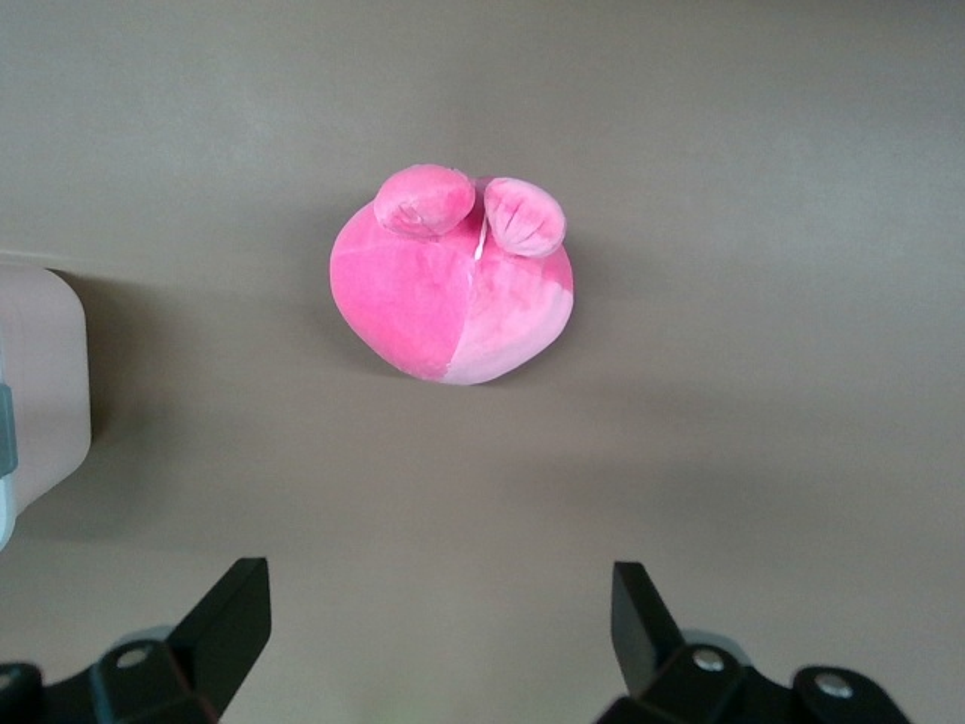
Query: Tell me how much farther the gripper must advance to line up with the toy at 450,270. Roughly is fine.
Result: 22cm
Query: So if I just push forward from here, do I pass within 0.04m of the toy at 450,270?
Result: no
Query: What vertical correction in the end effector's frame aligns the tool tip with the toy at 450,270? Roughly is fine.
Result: 9cm up
